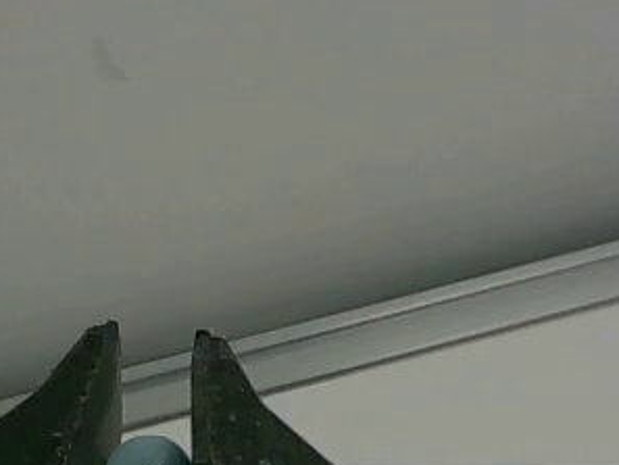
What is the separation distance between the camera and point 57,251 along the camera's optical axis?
1.477 ft

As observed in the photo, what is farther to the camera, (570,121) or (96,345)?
(570,121)

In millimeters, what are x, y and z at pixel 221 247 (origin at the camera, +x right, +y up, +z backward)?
(-53, -9, -486)

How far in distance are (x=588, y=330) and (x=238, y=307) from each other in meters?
0.211

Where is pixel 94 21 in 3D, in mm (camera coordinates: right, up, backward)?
(-96, 94, -358)

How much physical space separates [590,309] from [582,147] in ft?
0.321

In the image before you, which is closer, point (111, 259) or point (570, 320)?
point (111, 259)

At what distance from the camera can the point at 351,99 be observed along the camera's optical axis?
43.3 cm

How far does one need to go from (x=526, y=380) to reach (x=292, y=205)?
0.167m

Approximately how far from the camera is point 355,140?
45.6 cm

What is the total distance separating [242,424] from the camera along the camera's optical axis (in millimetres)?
98

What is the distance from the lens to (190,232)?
47.0cm

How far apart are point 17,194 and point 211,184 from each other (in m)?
0.105

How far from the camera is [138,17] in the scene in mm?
363

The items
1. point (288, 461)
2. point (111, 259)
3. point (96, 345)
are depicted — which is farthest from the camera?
point (111, 259)

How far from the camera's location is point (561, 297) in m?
0.526

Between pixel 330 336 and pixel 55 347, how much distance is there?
0.577 ft

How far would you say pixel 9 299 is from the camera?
467 millimetres

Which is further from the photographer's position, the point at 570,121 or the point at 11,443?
the point at 570,121

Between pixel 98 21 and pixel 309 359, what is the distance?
24.7cm

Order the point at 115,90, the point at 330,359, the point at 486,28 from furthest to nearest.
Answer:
the point at 330,359, the point at 486,28, the point at 115,90

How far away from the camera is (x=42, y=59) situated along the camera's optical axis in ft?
1.189

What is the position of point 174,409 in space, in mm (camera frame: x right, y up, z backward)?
(-83, -108, -489)
